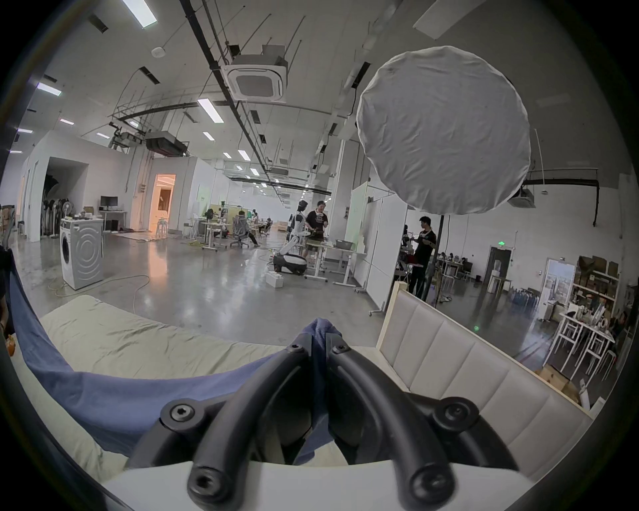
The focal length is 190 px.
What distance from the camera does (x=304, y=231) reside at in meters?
3.860

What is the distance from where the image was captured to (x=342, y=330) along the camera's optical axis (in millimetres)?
2017

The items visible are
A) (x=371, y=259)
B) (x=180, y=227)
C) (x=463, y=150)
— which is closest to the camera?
(x=463, y=150)

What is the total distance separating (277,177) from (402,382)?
25.057 feet

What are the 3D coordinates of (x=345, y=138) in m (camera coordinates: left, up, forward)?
(-0.682, 3.052, 4.305)

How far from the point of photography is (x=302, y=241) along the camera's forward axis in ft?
13.317

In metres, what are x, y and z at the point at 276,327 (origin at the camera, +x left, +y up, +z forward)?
(0.454, -0.754, 1.852)

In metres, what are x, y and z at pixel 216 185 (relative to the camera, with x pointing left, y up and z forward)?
(4.106, 2.785, 6.442)

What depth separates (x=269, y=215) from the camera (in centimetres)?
701.3

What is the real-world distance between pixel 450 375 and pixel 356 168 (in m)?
6.186

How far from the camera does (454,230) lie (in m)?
6.866

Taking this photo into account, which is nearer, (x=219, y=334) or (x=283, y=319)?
(x=219, y=334)

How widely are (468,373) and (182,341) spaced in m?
1.130

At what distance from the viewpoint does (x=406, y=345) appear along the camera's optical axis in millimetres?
712

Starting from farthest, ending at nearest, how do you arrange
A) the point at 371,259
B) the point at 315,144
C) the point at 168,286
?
the point at 315,144, the point at 371,259, the point at 168,286

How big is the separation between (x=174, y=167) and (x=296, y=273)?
20.471ft

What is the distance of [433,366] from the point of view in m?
0.532

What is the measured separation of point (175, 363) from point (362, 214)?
3.740m

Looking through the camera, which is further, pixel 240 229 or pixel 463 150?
pixel 240 229

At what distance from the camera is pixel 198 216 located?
6158 mm

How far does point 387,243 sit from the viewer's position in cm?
275.8

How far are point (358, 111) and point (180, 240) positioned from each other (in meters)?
6.467

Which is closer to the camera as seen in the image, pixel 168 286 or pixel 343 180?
pixel 168 286
